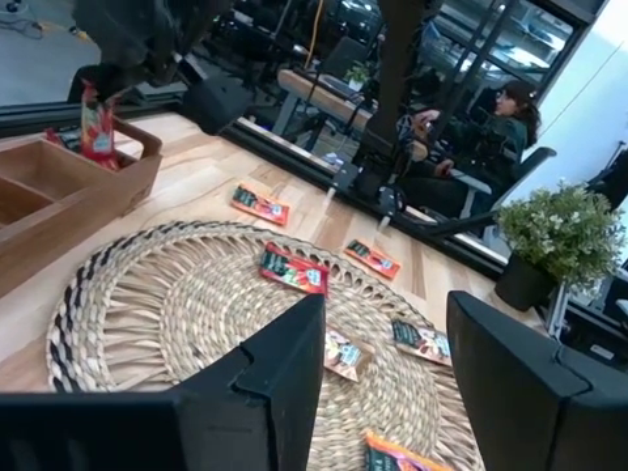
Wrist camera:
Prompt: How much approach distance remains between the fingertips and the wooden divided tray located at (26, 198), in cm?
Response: Approx. 19.6 centimetres.

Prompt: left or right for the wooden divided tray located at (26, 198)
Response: Easy: left.

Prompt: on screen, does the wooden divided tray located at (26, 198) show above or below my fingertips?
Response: The wooden divided tray located at (26, 198) appears above the fingertips in the picture.

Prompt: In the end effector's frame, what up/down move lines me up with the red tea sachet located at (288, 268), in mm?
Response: You'd move 126 millimetres down.

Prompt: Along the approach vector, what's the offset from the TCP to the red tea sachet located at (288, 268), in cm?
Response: About 31.4 centimetres, forward only.

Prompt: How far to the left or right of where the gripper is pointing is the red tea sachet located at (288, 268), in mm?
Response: My estimate is 77 millimetres to the left.

